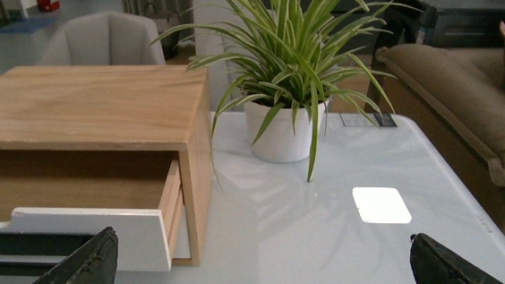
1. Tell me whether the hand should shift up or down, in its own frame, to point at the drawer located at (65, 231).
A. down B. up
A. down
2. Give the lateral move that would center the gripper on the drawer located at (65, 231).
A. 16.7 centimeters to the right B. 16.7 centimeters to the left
B. 16.7 centimeters to the left
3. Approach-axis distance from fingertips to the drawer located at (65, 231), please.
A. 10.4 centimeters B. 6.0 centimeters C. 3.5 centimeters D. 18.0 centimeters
D. 18.0 centimeters
